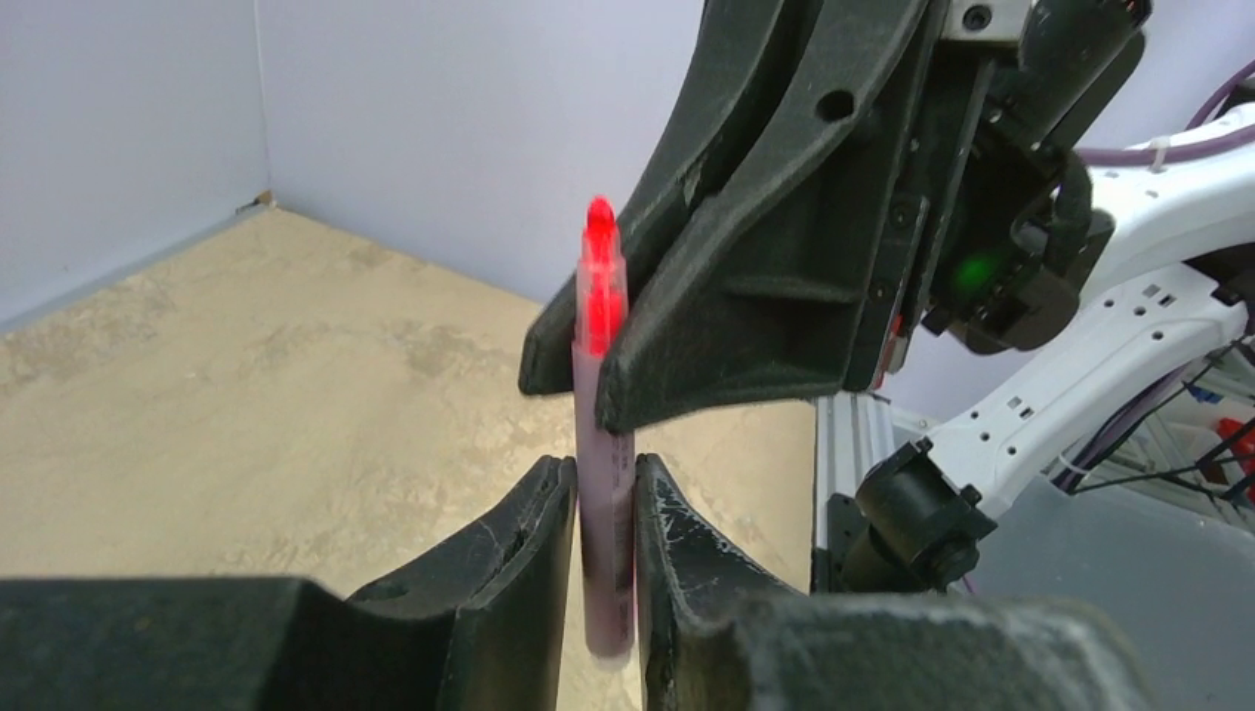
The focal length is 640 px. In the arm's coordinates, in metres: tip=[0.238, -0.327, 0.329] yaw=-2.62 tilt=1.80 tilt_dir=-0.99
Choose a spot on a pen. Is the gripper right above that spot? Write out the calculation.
Pen: pixel (603, 451)
Where the gripper would land: (605, 465)
Offset right in the image: about -0.005 m
Offset up in the image: about -0.021 m, ignoring height (the point only appears above the landing spot because of the viewpoint)
Image right, in the arm's axes = (cos(yaw), sin(yaw)) = (cos(-2.62), sin(-2.62)) = (-0.867, -0.498)
Image up, in the arm's axes = (-sin(yaw), cos(yaw)) = (0.498, -0.867)
Move = offset right * image right + offset up * image up = -0.005 * (-0.867, -0.498) + (-0.021) * (0.498, -0.867) = (-0.006, 0.021) m
Goal = tip + move = (0.238, -0.327) + (-0.006, 0.021) = (0.232, -0.306) m
Distance to move = sqrt((-0.006)^2 + 0.021^2) = 0.022 m
Lined up (within 0.02 m)? 0.022 >= 0.02, so no
